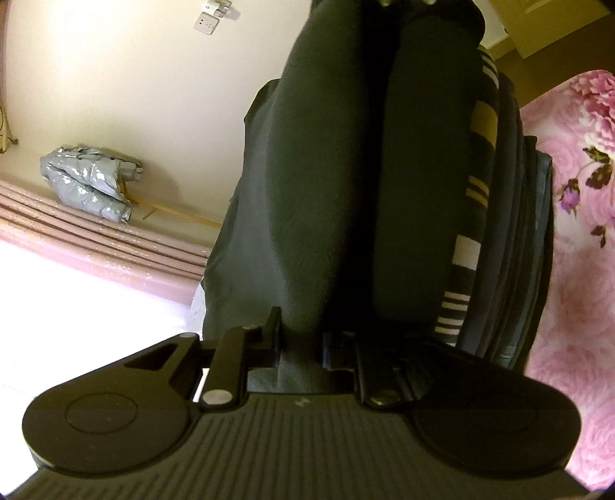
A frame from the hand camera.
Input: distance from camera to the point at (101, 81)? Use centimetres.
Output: about 110.5 centimetres
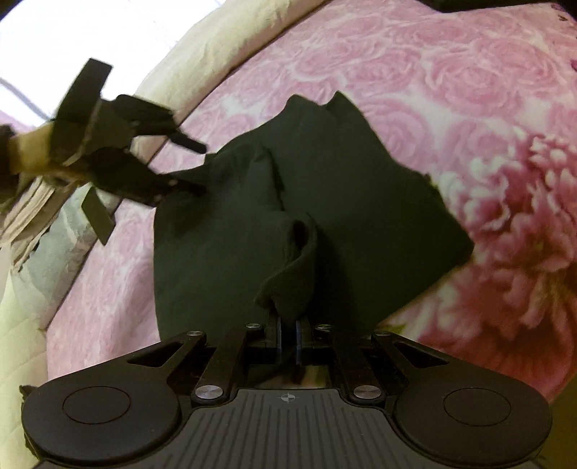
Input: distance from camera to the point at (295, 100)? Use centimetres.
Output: about 33.9 centimetres
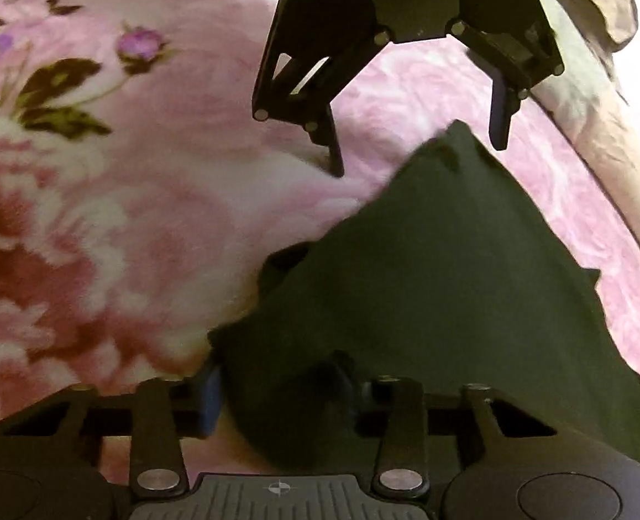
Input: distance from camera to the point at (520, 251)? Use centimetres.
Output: about 26.7 centimetres
